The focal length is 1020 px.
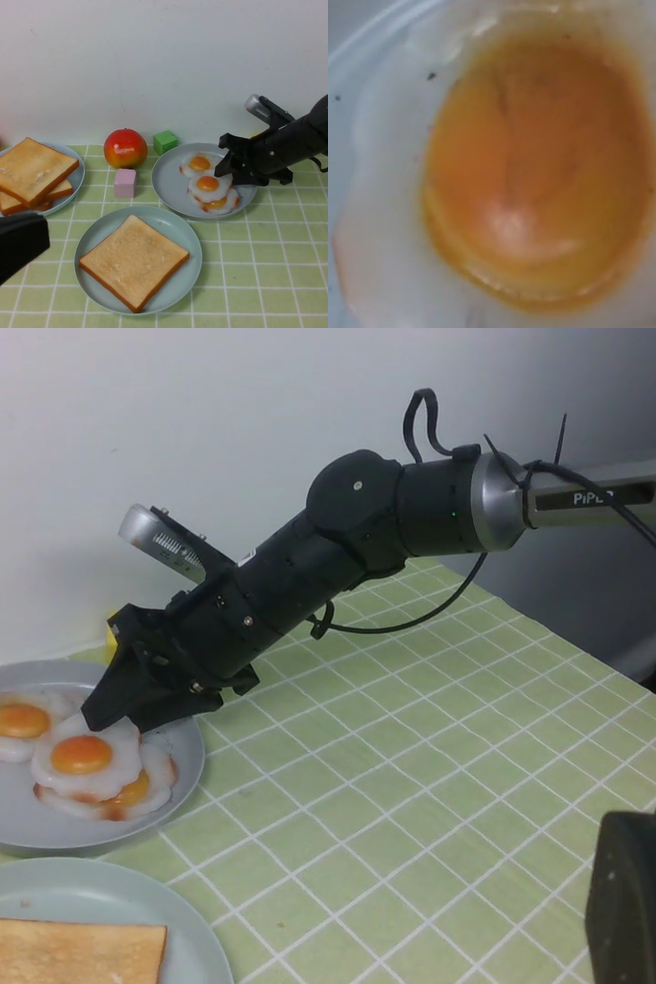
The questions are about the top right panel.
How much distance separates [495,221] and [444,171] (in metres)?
0.013

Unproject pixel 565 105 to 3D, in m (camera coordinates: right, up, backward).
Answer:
(0.010, 0.008, -0.150)

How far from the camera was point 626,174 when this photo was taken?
0.147 m

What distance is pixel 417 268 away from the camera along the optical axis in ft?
0.544

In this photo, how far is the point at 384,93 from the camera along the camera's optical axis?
0.171 m

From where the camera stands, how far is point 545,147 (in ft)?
0.502

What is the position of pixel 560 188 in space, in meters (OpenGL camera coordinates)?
(0.010, -0.004, -0.151)

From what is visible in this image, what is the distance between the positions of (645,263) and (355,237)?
0.171 feet

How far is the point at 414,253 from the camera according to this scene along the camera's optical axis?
0.545 ft

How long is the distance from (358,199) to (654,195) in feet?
0.173

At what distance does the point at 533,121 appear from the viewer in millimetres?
154

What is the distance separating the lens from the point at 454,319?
0.163 metres

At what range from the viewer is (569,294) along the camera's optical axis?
15.2 cm

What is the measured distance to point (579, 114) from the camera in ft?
0.490

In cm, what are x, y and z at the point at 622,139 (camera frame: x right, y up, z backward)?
(1.8, 0.3, -14.7)

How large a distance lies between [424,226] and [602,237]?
3.2 centimetres

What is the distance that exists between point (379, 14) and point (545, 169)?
41 millimetres
